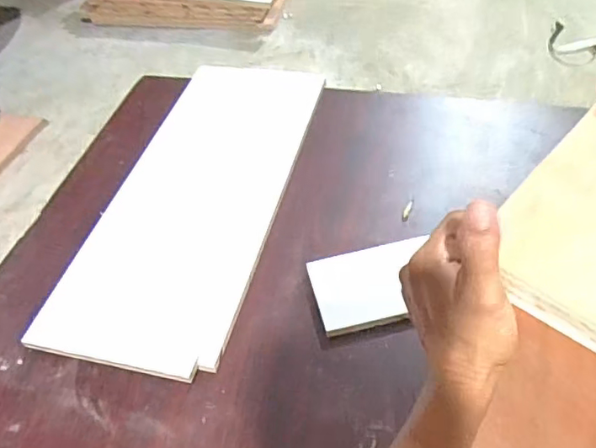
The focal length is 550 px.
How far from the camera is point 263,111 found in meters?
1.294

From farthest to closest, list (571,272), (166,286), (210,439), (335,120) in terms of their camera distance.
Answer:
(335,120)
(166,286)
(210,439)
(571,272)

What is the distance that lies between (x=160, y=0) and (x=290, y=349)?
124.4 cm

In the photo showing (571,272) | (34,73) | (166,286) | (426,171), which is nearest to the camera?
(571,272)

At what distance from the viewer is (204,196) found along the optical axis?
1.115m

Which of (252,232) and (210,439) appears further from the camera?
(252,232)

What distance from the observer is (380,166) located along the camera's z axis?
1.166 m

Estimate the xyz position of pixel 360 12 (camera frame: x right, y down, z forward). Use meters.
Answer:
(0.187, -0.631, 1.644)

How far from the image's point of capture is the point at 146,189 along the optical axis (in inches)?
44.40

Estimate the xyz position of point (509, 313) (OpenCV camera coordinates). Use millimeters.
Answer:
(126, 53, 327)

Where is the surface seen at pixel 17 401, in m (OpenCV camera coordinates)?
(-0.445, 0.281, 0.874)

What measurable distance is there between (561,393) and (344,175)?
0.823 m

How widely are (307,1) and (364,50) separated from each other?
0.998 feet

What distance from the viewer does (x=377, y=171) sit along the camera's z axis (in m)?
1.154

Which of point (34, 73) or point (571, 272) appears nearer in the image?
point (571, 272)

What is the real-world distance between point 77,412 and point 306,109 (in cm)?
80.4

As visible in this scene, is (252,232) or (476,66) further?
(476,66)

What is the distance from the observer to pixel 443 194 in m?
1.095

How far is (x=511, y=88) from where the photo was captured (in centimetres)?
133.4

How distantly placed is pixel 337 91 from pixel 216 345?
0.752 metres

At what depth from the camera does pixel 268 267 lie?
99.2 centimetres

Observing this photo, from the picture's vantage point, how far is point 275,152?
3.922 feet

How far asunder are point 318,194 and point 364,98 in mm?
364
